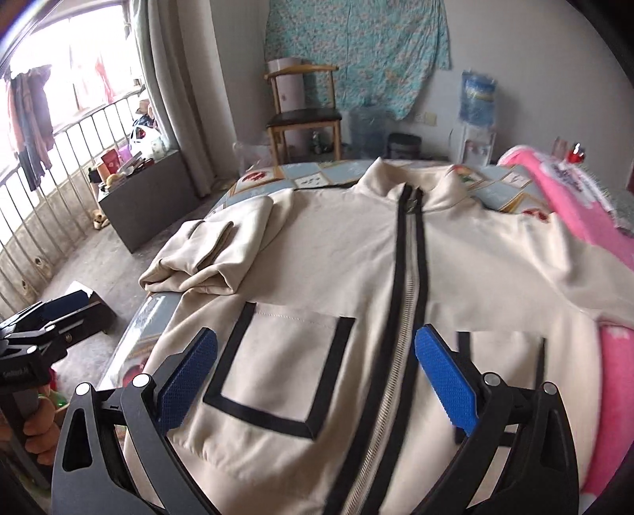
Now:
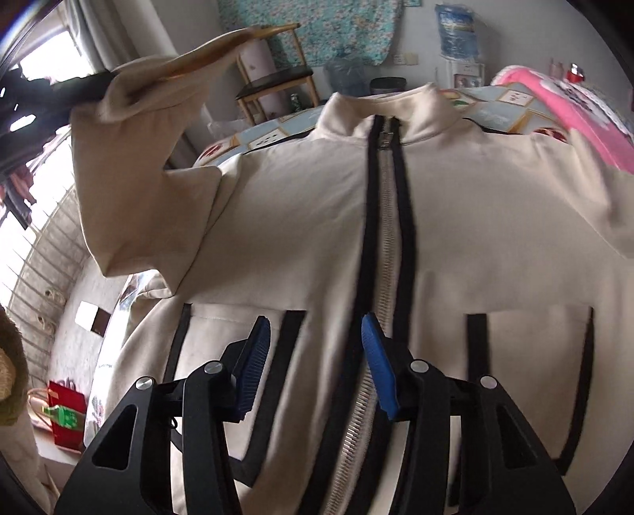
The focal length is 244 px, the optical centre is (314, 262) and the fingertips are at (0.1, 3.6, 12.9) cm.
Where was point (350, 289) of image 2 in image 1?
[385, 307]
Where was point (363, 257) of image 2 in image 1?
[394, 288]
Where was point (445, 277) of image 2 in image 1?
[446, 307]
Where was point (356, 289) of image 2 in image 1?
[389, 308]
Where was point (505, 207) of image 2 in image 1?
[490, 267]
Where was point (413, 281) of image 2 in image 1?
[425, 308]
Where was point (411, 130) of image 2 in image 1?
[430, 201]
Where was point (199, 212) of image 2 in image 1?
[260, 232]
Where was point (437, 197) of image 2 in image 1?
[444, 253]
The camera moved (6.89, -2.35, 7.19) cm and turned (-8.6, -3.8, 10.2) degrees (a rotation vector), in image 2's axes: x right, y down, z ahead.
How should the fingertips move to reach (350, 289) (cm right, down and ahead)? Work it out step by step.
In image 1: (385, 307)
Lens distortion: too large to triangulate
Depth ≈ 17.1 cm
Right of the camera = (x − centre x) × depth / focal length = (350 − 314) × 17.1 / 244 = 2.5 cm
Down from the camera = (y − centre y) × depth / focal length = (289 − 262) × 17.1 / 244 = 1.9 cm
From the fingertips = (right, down, depth) − fingertips = (2.5, 1.9, 17.1) − (0.1, 3.6, 12.9) = (2.4, -1.7, 4.2) cm
Between the fingers? no
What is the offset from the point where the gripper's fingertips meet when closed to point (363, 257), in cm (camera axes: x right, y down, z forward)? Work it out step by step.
In image 1: (394, 288)
Lens distortion: too large to triangulate
Depth ≈ 18.4 cm
Right of the camera = (x − centre x) × depth / focal length = (363 − 314) × 18.4 / 244 = 3.7 cm
Down from the camera = (y − centre y) × depth / focal length = (257 − 262) × 18.4 / 244 = -0.4 cm
From the fingertips = (right, down, depth) − fingertips = (3.7, -0.4, 18.4) − (0.1, 3.6, 12.9) = (3.6, -4.0, 5.5) cm
Between the fingers? no
